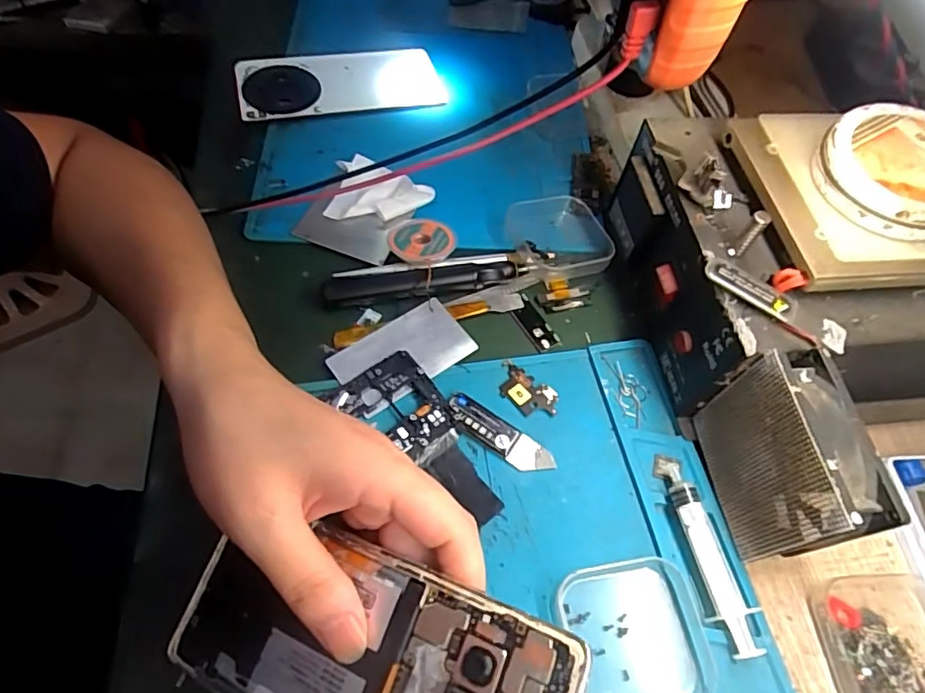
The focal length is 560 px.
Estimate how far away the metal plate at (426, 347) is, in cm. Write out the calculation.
Opposite edges: (340, 384), (450, 314)
True size parallel to the image plane: about 7.8 cm
Size in the image = sqrt((450 - 340)^2 + (384 - 314)^2) = 130 px
Distance = focal length * true size / size in the image = 560 * 7.8 / 130 = 33.6 cm
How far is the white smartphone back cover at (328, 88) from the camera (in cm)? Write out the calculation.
Opposite edges: (236, 92), (437, 74)
True size parallel to the image plane: about 16.5 cm
Size in the image = sqrt((437 - 236)^2 + (92 - 74)^2) = 202 px
Distance = focal length * true size / size in the image = 560 * 16.5 / 202 = 45.7 cm
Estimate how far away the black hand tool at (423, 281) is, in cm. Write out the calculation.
Opposite edges: (320, 294), (527, 272)
True size parallel to the image plane: about 13.3 cm
Size in the image = sqrt((527 - 320)^2 + (294 - 272)^2) = 208 px
Distance = focal length * true size / size in the image = 560 * 13.3 / 208 = 35.8 cm
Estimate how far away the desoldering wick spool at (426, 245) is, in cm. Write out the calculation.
Opposite edges: (388, 242), (455, 242)
True size parallel to the image plane: about 4.5 cm
Size in the image = 455 - 388 = 67 px
Distance = focal length * true size / size in the image = 560 * 4.5 / 67 = 37.6 cm
